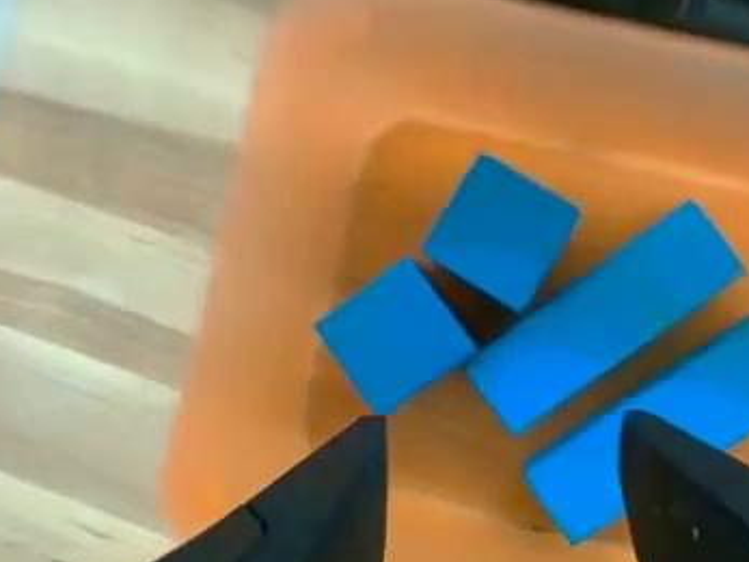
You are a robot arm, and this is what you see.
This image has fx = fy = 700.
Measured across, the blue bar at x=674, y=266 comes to 2.4 centimetres.
